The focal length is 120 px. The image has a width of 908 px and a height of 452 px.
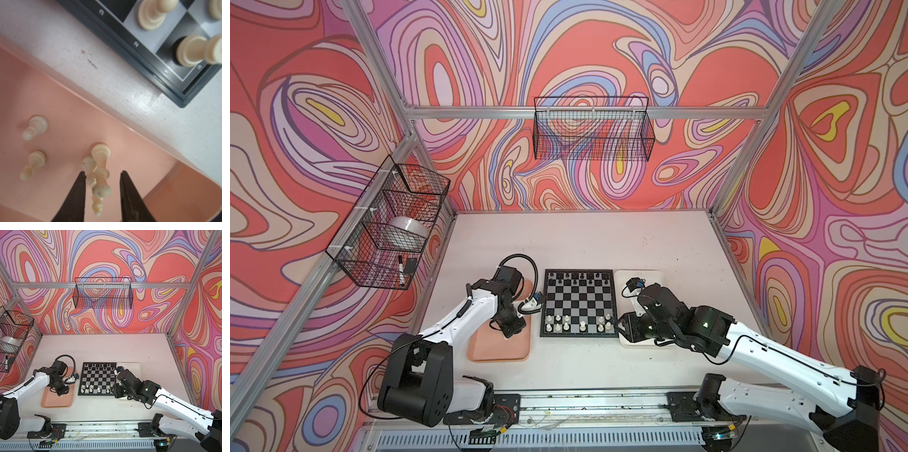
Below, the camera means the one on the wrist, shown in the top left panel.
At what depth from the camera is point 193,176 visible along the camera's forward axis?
0.419 ft

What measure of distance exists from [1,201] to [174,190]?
0.201 meters

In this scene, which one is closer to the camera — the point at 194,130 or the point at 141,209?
the point at 141,209

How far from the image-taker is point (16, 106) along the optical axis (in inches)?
4.07

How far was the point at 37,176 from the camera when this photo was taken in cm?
13.0

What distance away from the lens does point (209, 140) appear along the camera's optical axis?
0.137 m

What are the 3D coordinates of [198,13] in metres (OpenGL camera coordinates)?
(0.052, 0.055, -0.079)

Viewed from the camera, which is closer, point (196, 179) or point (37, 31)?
point (37, 31)

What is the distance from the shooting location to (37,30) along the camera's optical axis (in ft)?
0.290

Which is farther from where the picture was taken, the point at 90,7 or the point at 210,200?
the point at 210,200

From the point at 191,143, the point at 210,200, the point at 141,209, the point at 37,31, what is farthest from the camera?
the point at 191,143

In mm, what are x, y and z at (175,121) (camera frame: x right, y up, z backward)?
(62, -9, -126)

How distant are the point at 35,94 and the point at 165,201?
166 millimetres

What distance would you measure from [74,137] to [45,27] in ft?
0.288

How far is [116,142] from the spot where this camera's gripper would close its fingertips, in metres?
0.040

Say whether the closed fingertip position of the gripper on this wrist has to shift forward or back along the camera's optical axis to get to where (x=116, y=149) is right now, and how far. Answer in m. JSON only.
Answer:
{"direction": "forward", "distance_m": 0.033}

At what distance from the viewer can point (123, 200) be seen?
83mm

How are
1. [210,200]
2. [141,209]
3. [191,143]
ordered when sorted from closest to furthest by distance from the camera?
[141,209] < [210,200] < [191,143]

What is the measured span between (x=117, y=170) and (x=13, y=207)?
0.137m

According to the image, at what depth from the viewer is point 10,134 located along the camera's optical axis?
112 mm

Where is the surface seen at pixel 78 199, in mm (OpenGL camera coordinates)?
(-18, -45, -67)

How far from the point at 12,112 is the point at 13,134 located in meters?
0.022

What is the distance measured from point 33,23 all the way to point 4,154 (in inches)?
4.65

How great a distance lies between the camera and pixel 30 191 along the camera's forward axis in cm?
13.8

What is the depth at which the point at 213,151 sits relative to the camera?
0.143 m

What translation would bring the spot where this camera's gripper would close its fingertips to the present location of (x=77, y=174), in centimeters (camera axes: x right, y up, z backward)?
(-2.9, -1.4, -3.9)

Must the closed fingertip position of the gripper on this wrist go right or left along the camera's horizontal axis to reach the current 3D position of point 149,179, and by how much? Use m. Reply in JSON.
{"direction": "right", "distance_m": 0.051}
